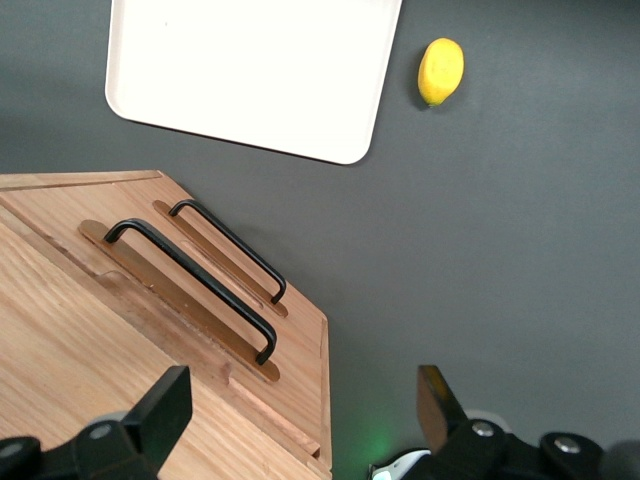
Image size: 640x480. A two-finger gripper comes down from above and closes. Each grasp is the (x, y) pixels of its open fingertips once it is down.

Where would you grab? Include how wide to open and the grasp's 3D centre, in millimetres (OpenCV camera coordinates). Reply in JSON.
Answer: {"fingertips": [[409, 68], [462, 81]], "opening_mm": 75, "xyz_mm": [154, -228, 530]}

